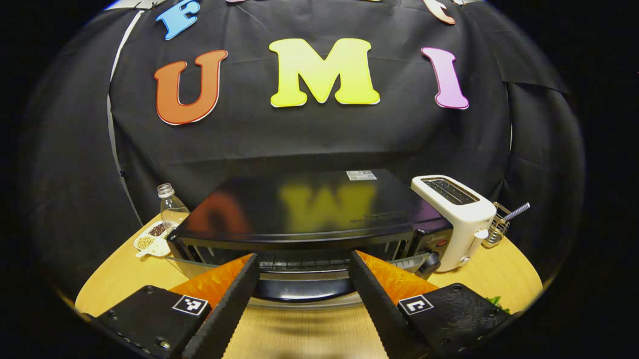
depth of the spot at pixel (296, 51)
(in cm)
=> Approximately 48.9 cm
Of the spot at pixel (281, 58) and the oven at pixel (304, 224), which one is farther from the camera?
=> The spot at pixel (281, 58)
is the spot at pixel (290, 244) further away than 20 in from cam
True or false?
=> False
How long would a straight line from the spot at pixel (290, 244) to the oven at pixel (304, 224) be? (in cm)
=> Approximately 3.4 cm
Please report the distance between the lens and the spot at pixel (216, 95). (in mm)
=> Approximately 510 mm
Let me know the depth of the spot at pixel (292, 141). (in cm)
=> Approximately 58.6 cm
